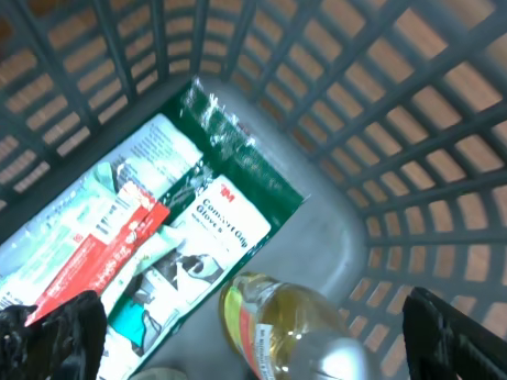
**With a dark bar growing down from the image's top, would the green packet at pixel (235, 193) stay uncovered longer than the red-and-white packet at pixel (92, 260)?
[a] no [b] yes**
a

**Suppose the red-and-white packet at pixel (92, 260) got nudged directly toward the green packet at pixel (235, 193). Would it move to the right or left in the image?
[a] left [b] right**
b

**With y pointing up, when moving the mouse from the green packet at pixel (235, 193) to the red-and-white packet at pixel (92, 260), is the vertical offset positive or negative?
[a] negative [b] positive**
a

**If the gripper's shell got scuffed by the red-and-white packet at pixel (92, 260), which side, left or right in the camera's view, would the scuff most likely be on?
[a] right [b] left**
b

